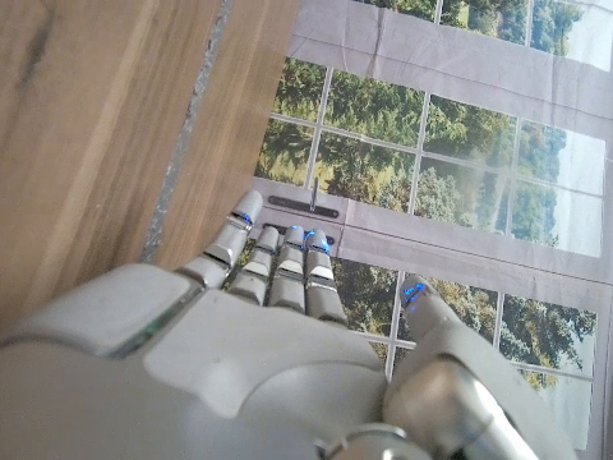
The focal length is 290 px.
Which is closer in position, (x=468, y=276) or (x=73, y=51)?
(x=73, y=51)

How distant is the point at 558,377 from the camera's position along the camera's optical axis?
0.47 meters

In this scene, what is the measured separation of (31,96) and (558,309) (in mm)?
706

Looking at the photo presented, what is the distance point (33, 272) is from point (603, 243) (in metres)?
0.79

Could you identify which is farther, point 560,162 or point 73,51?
point 560,162

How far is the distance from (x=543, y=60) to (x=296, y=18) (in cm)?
50.7

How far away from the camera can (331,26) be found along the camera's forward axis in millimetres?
563

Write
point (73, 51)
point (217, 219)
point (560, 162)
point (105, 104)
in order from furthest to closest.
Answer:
point (560, 162) → point (217, 219) → point (105, 104) → point (73, 51)

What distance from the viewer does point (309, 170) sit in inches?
20.17

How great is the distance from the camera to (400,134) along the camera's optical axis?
530mm

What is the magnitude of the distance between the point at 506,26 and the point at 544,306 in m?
0.53

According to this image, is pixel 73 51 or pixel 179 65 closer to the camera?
pixel 73 51

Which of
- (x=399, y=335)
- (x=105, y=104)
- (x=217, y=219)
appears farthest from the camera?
(x=399, y=335)

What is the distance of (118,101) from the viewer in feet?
0.53

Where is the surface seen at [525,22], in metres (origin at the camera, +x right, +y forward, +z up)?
(0.458, 0.569, 0.400)

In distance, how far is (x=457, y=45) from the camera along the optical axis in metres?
0.56

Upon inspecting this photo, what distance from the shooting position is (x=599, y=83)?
549 millimetres

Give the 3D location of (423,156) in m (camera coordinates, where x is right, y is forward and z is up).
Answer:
(0.222, 0.524, 0.127)

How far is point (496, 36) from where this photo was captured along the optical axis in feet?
1.85

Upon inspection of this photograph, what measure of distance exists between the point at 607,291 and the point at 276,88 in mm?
714

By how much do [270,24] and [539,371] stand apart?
684 millimetres

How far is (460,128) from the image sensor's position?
53.3 cm

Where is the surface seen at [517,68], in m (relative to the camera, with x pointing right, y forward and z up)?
(0.431, 0.553, 0.303)
